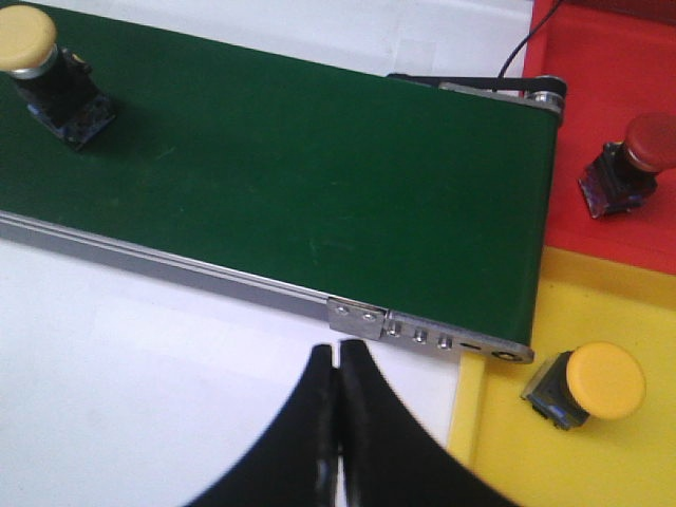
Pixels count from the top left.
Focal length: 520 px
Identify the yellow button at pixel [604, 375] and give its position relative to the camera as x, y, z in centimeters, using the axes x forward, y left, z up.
(26.2, -13.5, -6.7)
